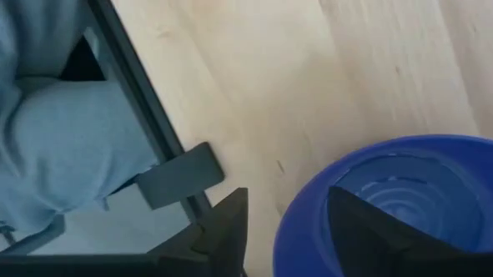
- If you want to line up with the blue bowl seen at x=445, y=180, is it a left or a right move?
- right
- Distance from the jaw tips to the blue bowl along the approach axis?
- ~0.023 metres
